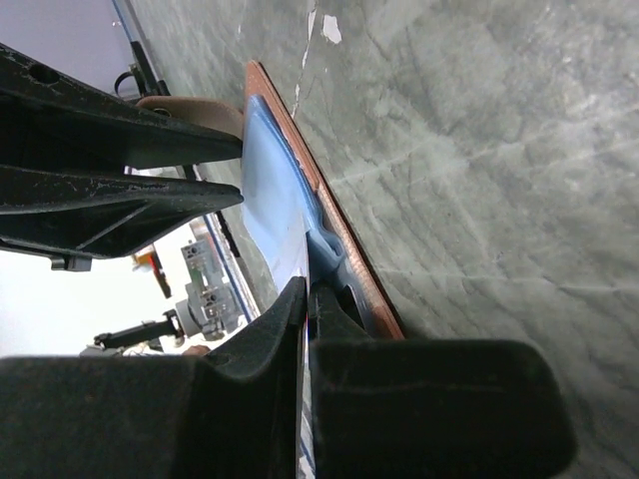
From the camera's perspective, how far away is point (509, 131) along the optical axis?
6.2cm

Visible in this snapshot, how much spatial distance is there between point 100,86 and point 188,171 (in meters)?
0.463

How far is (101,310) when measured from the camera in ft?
9.199

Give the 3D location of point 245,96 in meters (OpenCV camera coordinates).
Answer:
(-0.036, -0.061, 0.170)

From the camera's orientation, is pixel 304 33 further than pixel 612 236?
Yes

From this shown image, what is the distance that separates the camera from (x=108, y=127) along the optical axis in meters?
0.163

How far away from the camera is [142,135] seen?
17.0 cm

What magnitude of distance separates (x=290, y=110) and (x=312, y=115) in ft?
0.056

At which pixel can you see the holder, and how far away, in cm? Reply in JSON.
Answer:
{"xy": [275, 160], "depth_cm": 15.1}

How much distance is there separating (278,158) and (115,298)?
3.135 meters

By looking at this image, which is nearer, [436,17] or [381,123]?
[436,17]

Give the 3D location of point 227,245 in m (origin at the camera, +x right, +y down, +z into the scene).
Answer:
(-0.096, 0.009, 0.378)

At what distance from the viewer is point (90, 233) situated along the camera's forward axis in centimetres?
17.7

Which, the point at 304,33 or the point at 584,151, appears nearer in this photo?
the point at 584,151

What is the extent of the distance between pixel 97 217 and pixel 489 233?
0.168m

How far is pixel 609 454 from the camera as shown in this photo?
0.065 meters

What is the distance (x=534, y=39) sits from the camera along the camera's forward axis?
0.053 m

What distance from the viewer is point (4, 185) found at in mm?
137
